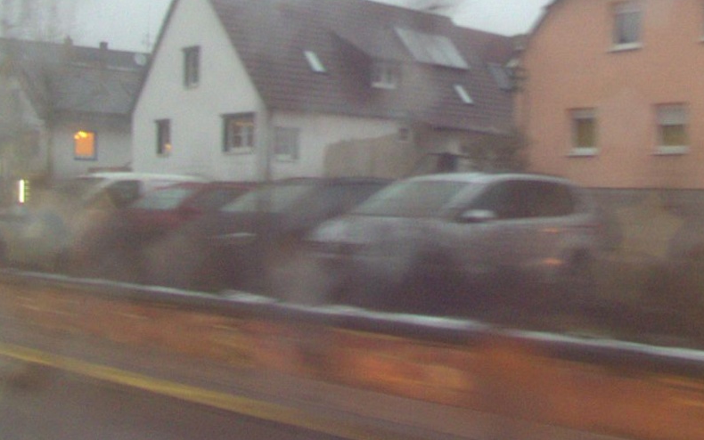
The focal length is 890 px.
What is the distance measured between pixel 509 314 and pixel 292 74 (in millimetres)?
25343

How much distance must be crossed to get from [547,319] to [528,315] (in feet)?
0.54

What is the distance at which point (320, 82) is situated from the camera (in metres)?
31.2

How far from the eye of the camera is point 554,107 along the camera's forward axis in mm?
23759

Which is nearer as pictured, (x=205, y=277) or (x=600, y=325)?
(x=600, y=325)

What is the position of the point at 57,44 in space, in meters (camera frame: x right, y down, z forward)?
(-6.57, -3.82, 19.70)

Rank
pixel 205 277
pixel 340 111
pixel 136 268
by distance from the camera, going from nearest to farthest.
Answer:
pixel 205 277 < pixel 136 268 < pixel 340 111

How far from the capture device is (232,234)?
28.0 feet

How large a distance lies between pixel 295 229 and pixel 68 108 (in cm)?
1294

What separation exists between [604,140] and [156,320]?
17064mm

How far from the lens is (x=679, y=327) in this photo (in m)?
5.43

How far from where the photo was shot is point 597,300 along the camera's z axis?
21.0ft

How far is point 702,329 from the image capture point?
17.5ft

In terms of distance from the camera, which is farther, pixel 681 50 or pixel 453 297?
pixel 681 50

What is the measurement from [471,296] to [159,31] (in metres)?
27.7

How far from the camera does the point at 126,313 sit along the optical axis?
8235 millimetres

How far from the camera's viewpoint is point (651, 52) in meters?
21.9

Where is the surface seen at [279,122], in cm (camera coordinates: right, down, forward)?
(-236, -310, 2894)

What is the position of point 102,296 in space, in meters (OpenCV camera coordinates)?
(-2.45, 0.72, 8.79)

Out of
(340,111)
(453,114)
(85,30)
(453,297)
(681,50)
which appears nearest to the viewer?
(453,297)

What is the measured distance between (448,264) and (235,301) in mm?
2135

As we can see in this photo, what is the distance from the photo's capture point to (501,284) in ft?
21.4

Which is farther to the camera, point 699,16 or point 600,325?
point 699,16
